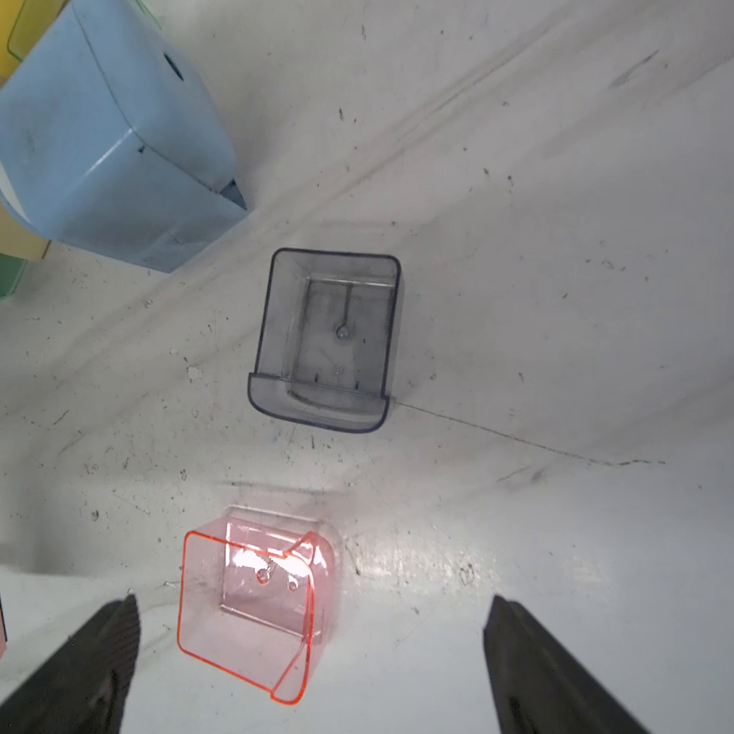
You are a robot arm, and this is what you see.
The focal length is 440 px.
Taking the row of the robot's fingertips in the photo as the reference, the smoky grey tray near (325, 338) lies above it.
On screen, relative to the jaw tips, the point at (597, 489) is higher.
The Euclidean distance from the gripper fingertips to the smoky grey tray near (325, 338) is 0.12m.
